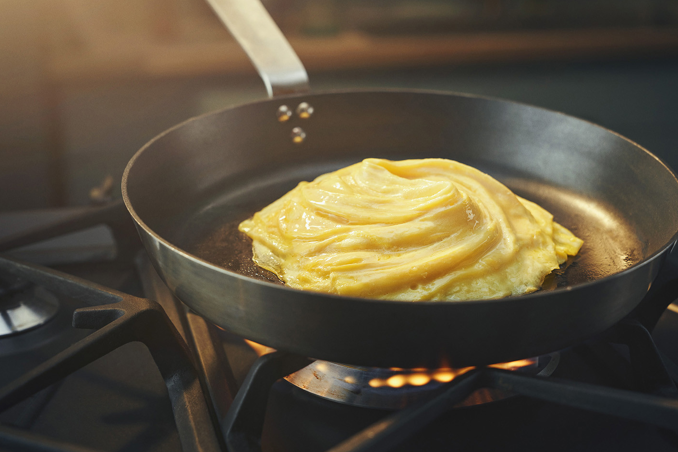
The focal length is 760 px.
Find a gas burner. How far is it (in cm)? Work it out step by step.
Pixel: (403, 382)
Edge pixels: (287, 381), (552, 371)
Size in pixels = √((552 - 287)² + (381 - 371)²) = 265 px
Real size ≈ 13.0 cm
Distance from the camera = focal length · real size / size in pixels = 760 · 13.0 / 265 = 37.3 cm
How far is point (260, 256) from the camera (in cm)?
47.6
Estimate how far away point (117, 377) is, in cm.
38.3
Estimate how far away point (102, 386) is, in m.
0.377
